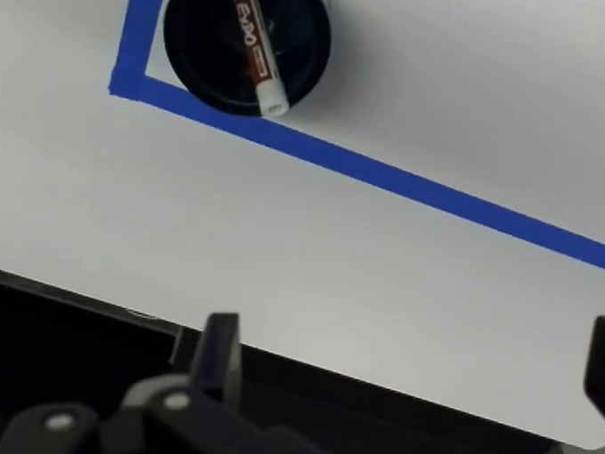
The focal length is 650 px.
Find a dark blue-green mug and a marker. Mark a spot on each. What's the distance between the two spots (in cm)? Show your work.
Dark blue-green mug: pixel (210, 35), depth ≈ 44.3 cm
Marker: pixel (255, 43), depth ≈ 41.5 cm
Offset in the image plane ≈ 3.5 cm
Depth offset = 44.3 - 41.5 = 2.8 cm
Total distance = √(offset in the image plane² + depth offset²) = √(3.5² + 2.8²) = 4.5 cm
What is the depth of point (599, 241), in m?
0.581
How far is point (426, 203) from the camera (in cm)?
57.1
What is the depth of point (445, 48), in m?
0.485
